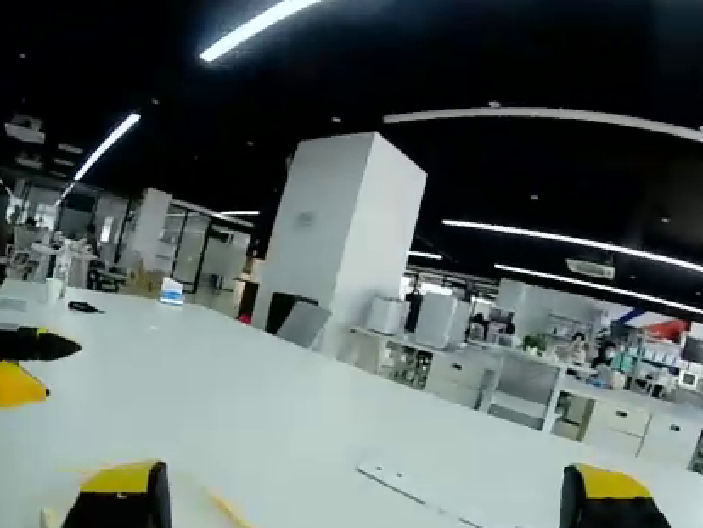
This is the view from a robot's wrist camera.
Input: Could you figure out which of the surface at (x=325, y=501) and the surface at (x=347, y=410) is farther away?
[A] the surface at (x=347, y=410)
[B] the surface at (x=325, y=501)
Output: [A] the surface at (x=347, y=410)
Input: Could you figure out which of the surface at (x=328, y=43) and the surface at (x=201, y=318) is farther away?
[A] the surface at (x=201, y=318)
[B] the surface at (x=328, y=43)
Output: [B] the surface at (x=328, y=43)
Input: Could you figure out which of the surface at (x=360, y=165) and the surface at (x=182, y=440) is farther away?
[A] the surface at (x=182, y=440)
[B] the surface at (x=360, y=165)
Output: [B] the surface at (x=360, y=165)
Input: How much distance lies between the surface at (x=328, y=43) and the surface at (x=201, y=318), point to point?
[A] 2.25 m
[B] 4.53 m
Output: [A] 2.25 m
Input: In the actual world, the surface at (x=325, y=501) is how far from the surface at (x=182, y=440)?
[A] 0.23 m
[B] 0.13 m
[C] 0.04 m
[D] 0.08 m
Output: [A] 0.23 m
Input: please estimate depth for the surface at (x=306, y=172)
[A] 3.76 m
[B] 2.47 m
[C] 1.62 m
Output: [A] 3.76 m
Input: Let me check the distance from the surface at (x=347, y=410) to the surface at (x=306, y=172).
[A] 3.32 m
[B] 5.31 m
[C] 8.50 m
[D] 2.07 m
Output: [A] 3.32 m
